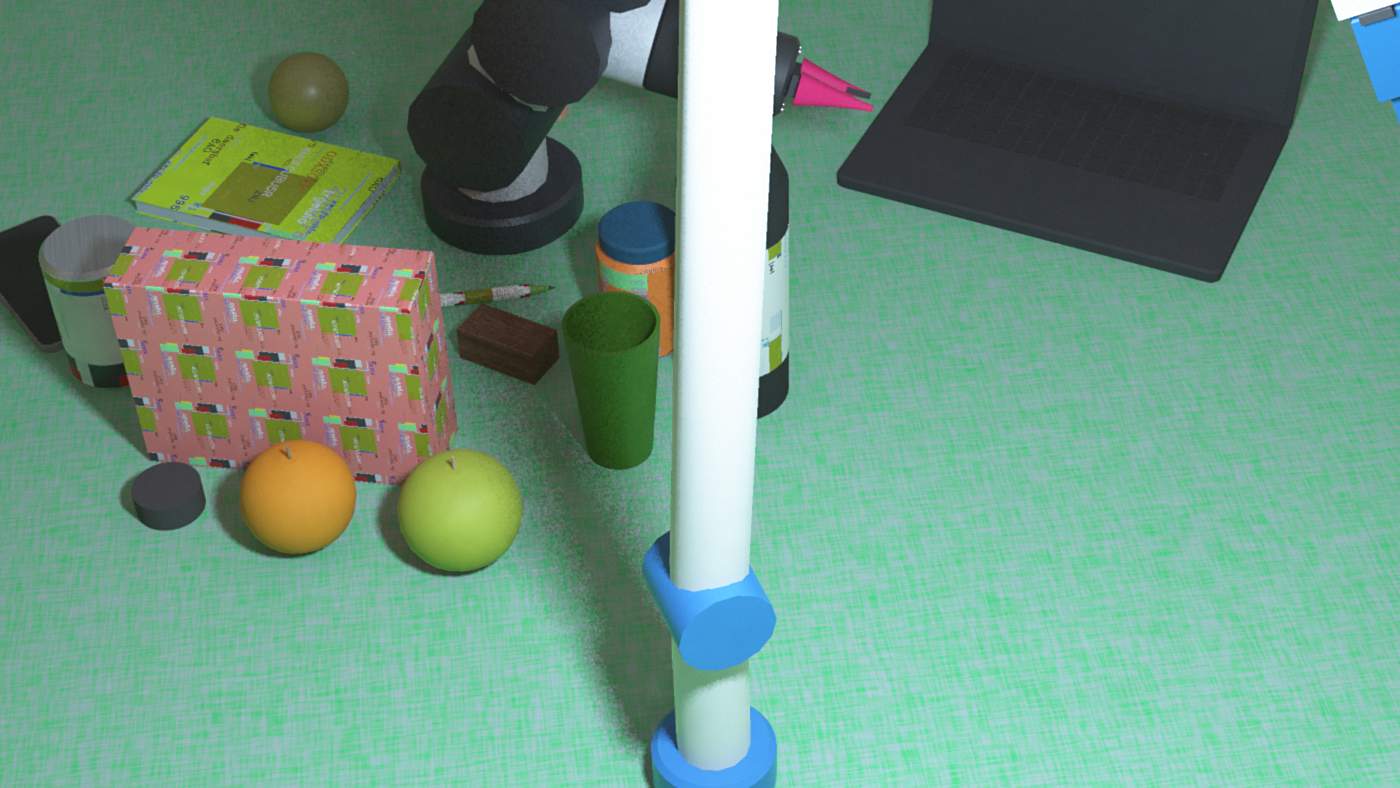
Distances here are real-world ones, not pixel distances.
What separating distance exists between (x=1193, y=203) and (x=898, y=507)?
0.403 m

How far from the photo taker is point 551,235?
5.682ft

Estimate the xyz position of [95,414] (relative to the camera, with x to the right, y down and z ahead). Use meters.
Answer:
(-0.437, 0.015, 1.608)

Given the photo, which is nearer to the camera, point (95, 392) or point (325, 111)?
point (95, 392)

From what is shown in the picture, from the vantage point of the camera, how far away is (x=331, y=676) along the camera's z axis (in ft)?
4.651

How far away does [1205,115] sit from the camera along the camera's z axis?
1.822 metres

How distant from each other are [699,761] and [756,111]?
0.456 meters

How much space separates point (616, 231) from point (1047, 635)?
419mm

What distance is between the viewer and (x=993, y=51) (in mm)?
1892

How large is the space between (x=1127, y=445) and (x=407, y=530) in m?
0.503

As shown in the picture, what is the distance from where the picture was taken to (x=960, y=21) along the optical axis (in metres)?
1.891

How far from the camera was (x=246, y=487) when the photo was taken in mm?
1465

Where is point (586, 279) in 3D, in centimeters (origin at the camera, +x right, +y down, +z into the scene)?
(-8.7, -8.8, 170.7)

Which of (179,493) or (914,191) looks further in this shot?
(914,191)

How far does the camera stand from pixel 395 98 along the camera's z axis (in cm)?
189.5

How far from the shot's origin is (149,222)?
5.826ft

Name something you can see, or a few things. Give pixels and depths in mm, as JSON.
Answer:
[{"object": "cap", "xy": [168, 496], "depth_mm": 1515}, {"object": "cup", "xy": [614, 376], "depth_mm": 1481}]

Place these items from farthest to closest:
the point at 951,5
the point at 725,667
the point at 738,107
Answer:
the point at 951,5 → the point at 725,667 → the point at 738,107
